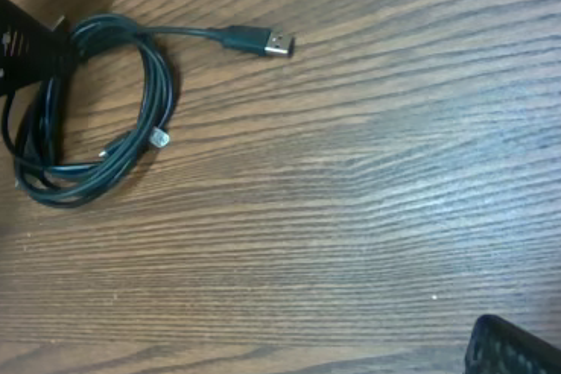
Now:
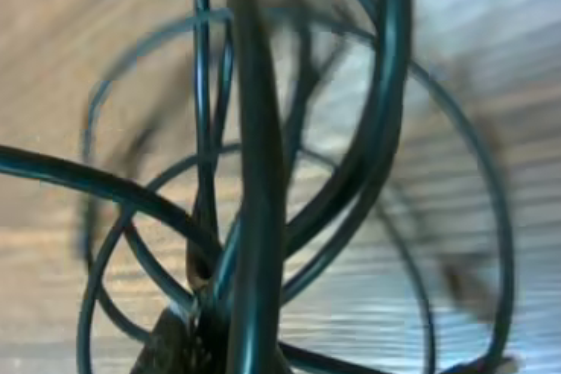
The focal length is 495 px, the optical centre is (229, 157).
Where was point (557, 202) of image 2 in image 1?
[442, 72]
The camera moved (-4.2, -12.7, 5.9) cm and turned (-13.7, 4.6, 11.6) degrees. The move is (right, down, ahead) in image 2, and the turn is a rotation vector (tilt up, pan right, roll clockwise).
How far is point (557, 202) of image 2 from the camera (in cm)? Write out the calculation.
Same point in image 1: (442, 72)
Lens distortion: small
With the camera's turn undone = (442, 72) rotated by (13.7, -4.6, -11.6) degrees = (377, -93)
Parallax in y = -93 − 202 = -295 px
Pixels from centre = -93 − 157 = -250 px
Depth = (focal length × move down − pixels from centre × move ahead) ÷ parallax = (495 × (-12.7) − (-250) × 5.9) ÷ (-295) = (-6286.5 − (-1475)) ÷ (-295) = -4811.5 ÷ (-295) = 16.3 cm
